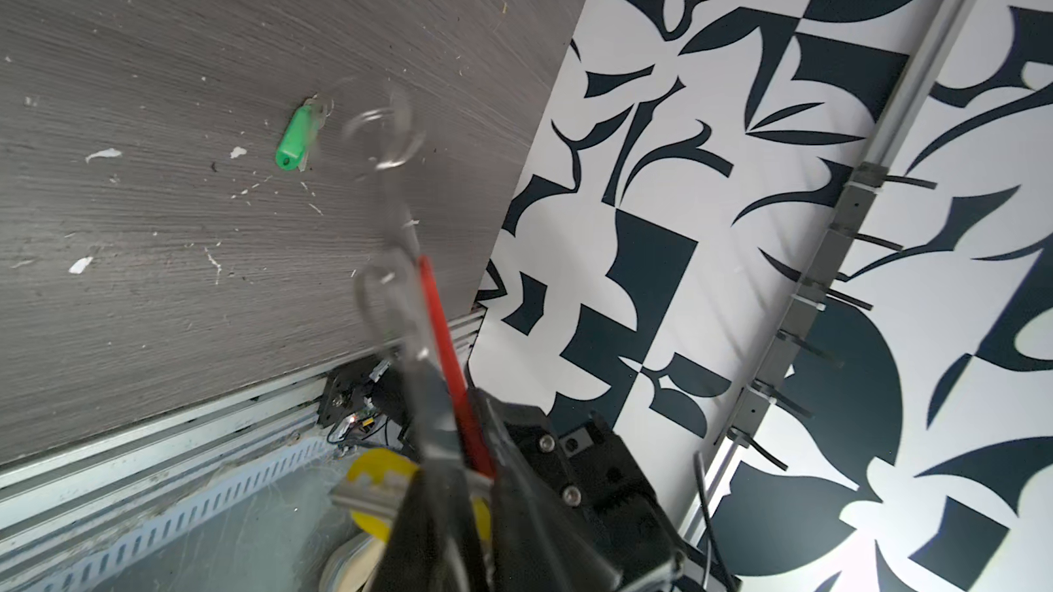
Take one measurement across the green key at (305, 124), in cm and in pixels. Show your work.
True size: about 5.8 cm
Opposite edges: (286, 170), (318, 96)
Apparent size = sqrt((318 - 286)^2 + (170 - 96)^2) = 81 px
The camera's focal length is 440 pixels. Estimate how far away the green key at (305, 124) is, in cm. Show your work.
Depth = focal length * true size / apparent size = 440 * 5.8 / 81 = 31.5 cm
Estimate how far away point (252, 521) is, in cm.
46.4
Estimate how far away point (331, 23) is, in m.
0.320
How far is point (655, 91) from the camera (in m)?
0.717
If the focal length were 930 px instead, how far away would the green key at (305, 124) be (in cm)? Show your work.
Depth = focal length * true size / apparent size = 930 * 5.8 / 81 = 66.6 cm
